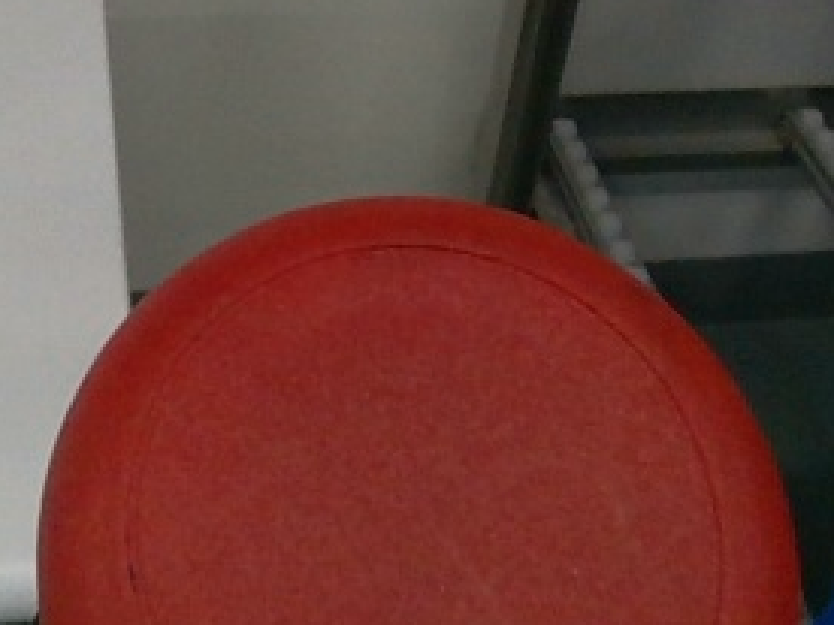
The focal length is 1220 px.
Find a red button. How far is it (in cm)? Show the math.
Position in the image: (421, 596)
Edges: (43, 541), (790, 541)
Apparent size = 790 − 43 = 747 px
Real size ≈ 3.9 cm
Distance from the camera = focal length × real size ÷ apparent size = 1220 × 3.9 ÷ 747 = 6.4 cm
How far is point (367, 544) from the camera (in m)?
0.060
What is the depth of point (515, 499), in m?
0.062
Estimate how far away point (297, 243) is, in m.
0.067
